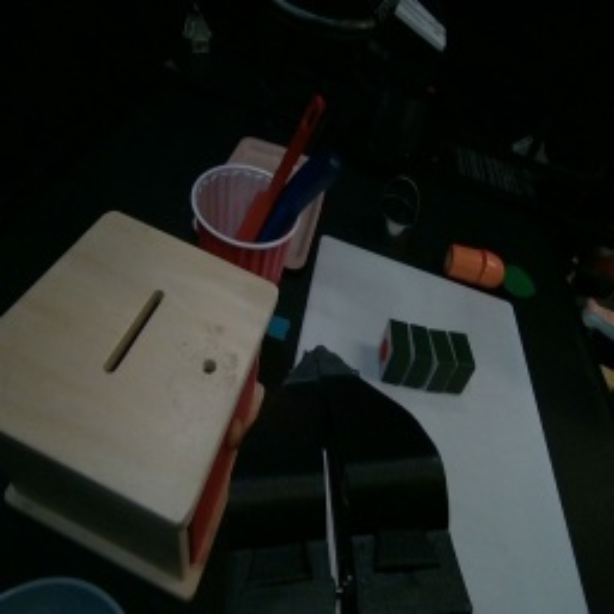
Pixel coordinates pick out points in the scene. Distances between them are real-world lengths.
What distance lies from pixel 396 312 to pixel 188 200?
0.928 feet

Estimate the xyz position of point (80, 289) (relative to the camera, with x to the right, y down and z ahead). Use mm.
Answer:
(-146, -12, 235)

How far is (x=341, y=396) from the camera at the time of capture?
4.21 inches

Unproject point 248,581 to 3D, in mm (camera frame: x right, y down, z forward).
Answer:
(-12, 39, 72)

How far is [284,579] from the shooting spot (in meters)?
0.07

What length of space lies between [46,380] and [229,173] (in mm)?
210

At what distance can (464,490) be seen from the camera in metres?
0.32

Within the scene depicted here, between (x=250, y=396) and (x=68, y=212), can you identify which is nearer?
(x=250, y=396)

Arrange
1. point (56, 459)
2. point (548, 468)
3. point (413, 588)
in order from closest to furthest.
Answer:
point (413, 588) < point (56, 459) < point (548, 468)

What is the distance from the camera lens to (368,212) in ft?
1.74

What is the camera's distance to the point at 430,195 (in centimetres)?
59.2

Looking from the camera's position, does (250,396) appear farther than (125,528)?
Yes

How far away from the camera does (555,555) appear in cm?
30.4

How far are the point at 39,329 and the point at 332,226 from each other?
354 millimetres

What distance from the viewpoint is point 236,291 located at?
0.26 meters

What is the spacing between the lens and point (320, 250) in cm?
46.4

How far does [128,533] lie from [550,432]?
38.7cm

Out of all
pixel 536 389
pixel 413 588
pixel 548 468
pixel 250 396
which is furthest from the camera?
pixel 536 389

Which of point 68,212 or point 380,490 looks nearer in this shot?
point 380,490

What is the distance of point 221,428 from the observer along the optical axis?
0.20 m

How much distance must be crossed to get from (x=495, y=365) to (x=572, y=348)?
0.12 meters

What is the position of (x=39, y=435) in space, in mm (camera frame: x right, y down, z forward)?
(-134, 46, 183)

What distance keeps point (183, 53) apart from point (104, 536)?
693 millimetres
